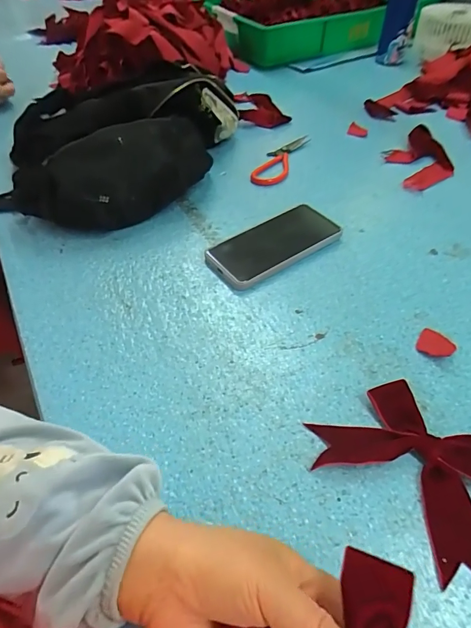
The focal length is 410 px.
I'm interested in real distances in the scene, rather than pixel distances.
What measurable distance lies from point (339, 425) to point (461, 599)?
13.7 cm

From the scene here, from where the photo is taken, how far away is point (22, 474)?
237 mm

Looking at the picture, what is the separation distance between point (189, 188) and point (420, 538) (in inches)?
19.13

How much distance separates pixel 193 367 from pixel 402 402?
19.0cm

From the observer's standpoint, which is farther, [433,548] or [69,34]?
[69,34]

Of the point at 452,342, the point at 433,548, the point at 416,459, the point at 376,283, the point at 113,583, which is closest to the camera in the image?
the point at 113,583

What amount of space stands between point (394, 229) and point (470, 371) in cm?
21.6

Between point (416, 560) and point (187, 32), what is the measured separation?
88.2 centimetres

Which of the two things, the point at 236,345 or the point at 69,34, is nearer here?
the point at 236,345

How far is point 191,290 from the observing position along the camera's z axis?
1.508ft

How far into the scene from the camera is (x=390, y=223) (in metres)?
0.53

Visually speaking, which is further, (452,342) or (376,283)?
(376,283)

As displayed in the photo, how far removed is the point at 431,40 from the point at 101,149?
32.24 inches

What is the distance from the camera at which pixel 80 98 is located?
0.59 meters

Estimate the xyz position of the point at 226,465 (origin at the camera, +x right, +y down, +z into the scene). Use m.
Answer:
(-0.008, 0.122, 0.329)

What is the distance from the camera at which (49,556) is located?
0.22 m

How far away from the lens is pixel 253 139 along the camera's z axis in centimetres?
70.2

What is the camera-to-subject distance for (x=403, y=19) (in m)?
0.86

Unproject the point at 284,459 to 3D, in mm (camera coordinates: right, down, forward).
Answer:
(40, 118, 331)

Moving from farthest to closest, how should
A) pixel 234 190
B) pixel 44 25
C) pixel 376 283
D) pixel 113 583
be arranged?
pixel 44 25
pixel 234 190
pixel 376 283
pixel 113 583

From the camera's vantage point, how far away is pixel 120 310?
44.2cm

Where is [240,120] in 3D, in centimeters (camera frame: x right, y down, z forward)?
(0.9, -34.1, 71.9)

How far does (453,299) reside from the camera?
443 millimetres
